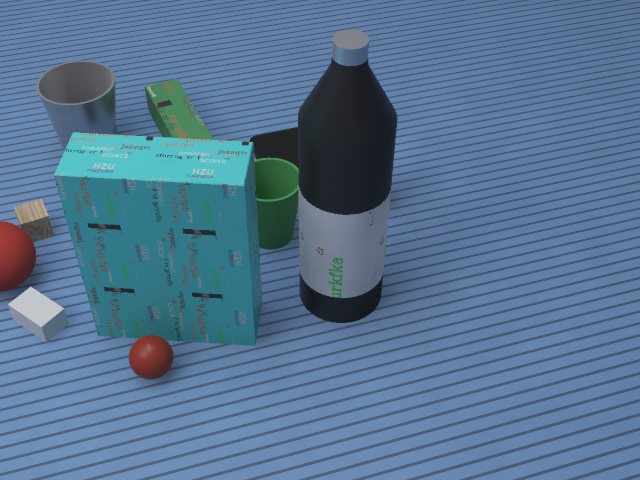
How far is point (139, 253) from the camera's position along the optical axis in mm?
782

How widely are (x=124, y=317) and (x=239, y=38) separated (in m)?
0.569

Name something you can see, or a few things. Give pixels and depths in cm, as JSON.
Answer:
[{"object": "bottle", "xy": [344, 185], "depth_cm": 75.5}, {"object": "cup", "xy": [79, 89], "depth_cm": 106.9}]

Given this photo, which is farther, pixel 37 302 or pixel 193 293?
pixel 37 302

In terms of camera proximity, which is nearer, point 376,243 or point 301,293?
point 376,243

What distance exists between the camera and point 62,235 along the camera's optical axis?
976 mm

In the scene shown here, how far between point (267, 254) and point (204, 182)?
0.834ft

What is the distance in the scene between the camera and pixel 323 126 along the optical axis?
725 millimetres

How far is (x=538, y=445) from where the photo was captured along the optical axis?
79.0cm

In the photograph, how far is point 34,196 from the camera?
1022 mm

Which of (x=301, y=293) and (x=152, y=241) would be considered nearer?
(x=152, y=241)

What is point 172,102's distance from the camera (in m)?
1.089

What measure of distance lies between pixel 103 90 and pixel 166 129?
3.64 inches

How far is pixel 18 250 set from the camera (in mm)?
881

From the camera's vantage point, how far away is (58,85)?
1.051m

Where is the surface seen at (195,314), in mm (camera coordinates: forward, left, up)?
(838, 122, -73)

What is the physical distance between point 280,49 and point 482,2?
343 millimetres

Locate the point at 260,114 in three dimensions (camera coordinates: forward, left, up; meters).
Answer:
(1.140, 0.079, 0.167)
